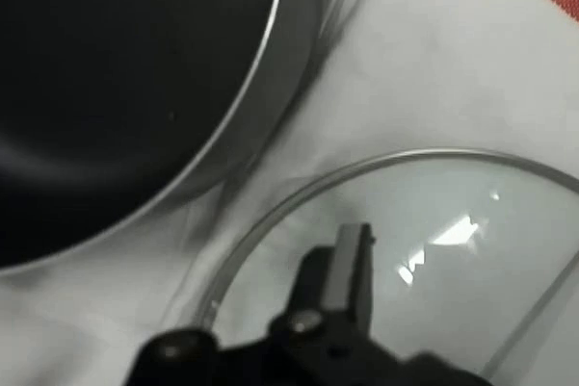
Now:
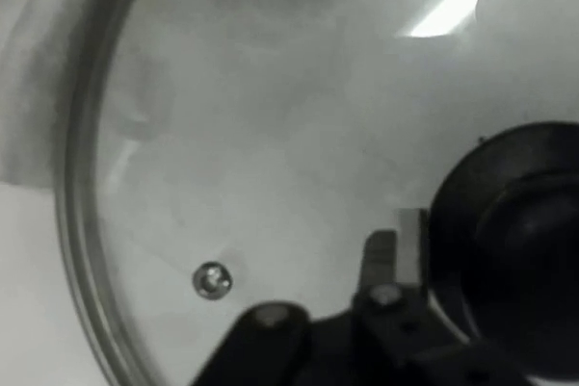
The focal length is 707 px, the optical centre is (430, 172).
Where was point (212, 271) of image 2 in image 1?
out of view
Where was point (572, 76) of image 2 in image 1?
[475, 331]
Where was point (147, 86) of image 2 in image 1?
[238, 323]
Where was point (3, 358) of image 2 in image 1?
out of view
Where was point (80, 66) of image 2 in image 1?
[204, 311]
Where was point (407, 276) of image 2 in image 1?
on the gripper
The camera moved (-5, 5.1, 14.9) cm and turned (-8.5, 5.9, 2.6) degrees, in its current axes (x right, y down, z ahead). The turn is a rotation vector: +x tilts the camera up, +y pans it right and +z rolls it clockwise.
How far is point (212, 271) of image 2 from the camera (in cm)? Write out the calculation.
Match in image 1: out of view, so can't triangulate
Depth by eye: about 20.5 cm
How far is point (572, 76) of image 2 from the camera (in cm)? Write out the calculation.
Match in image 1: (475, 331)
Lens distortion: small
With the camera's turn undone = (475, 331) rotated by (8.5, -5.9, -2.6) degrees = (406, 223)
Disparity in x = 406 - 572 = -166 px
Pixels from centre = 406 - 430 = -24 px
Depth = (focal length * move right - pixels from centre * move ahead) / disparity = (707 * (-5) - (-24) * 14.9) / (-166) = (-3535 - (-357.6)) / (-166) = -3177.4 / (-166) = 19.1 cm
